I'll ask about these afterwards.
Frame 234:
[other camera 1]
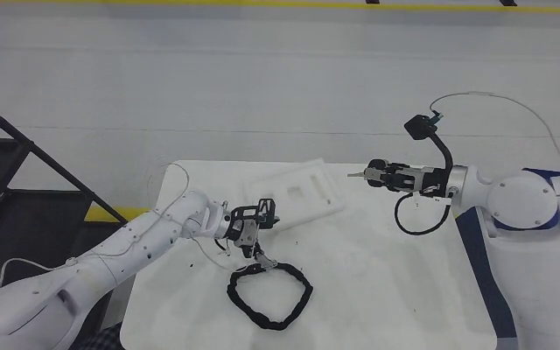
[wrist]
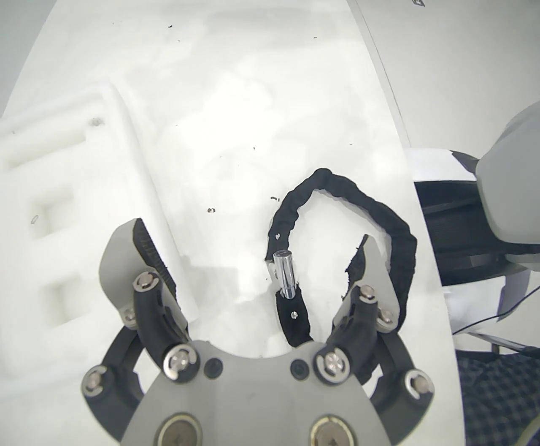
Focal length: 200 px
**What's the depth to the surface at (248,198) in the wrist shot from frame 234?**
The scene depth at the surface at (248,198) in the wrist shot from frame 234 is 25.7 cm.

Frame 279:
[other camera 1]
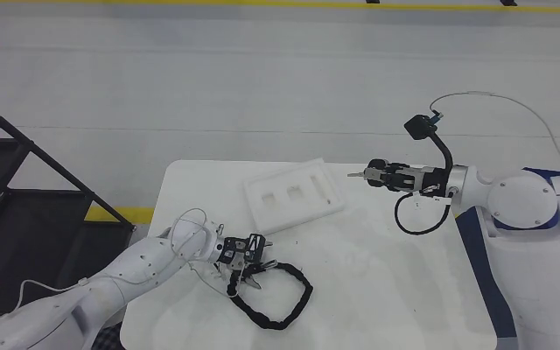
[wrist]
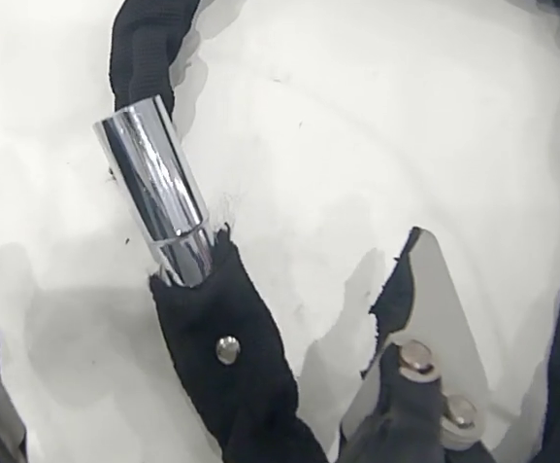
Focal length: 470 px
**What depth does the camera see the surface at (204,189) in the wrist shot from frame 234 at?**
In camera coordinates, the surface at (204,189) in the wrist shot from frame 234 has a depth of 25.4 cm.

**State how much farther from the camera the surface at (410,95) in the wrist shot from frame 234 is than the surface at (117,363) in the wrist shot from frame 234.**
The depth of the surface at (410,95) in the wrist shot from frame 234 exceeds that of the surface at (117,363) in the wrist shot from frame 234 by 116.2 cm.

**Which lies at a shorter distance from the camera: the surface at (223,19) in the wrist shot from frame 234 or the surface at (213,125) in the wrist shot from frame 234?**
Comparing how far the surface at (223,19) in the wrist shot from frame 234 and the surface at (213,125) in the wrist shot from frame 234 are from the camera, the nearer is the surface at (213,125) in the wrist shot from frame 234.

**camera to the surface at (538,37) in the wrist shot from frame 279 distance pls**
The surface at (538,37) in the wrist shot from frame 279 has a depth from the camera of 17.4 cm.

